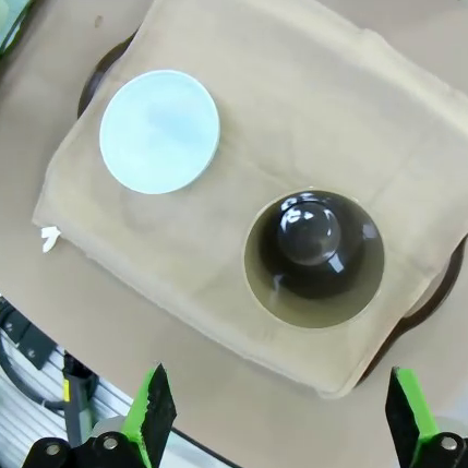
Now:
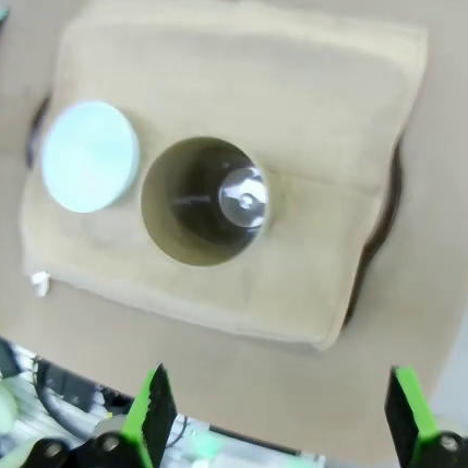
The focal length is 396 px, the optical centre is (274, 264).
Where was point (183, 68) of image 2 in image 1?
[290, 76]
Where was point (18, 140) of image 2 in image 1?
[71, 73]
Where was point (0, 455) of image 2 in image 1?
out of view
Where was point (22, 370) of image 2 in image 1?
out of view
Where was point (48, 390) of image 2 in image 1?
[3, 333]
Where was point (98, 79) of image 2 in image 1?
[191, 46]
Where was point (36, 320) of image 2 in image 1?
[27, 273]
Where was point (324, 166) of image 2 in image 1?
[393, 232]
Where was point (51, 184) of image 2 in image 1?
[105, 145]
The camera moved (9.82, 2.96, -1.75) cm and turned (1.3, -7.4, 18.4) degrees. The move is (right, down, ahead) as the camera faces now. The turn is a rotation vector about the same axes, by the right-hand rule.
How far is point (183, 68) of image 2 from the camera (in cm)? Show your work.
Match in image 1: (290, 76)
Lens distortion: too large to triangulate
Estimated depth ≈ 37.2 cm
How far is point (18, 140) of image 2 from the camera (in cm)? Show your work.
Match in image 1: (71, 73)
Lens distortion: too large to triangulate
Estimated depth ≈ 42.5 cm
